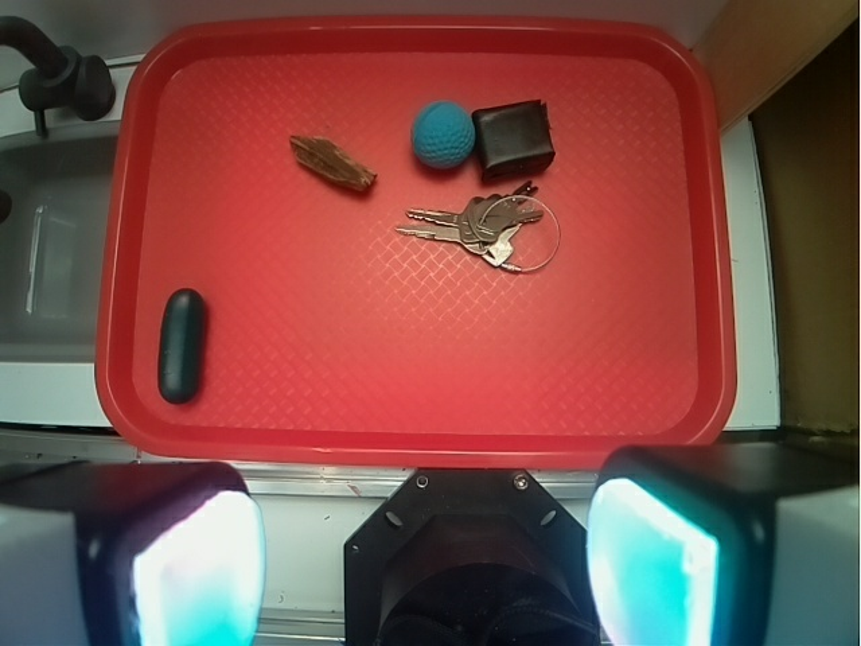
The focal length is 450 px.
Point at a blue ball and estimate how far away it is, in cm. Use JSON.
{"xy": [444, 137], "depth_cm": 26.9}
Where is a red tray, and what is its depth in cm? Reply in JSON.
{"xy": [405, 390], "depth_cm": 28.4}
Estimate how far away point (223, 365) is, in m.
0.288
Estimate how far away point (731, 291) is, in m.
0.274
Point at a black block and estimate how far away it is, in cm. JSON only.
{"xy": [514, 140], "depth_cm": 27.9}
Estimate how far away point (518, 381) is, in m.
0.284
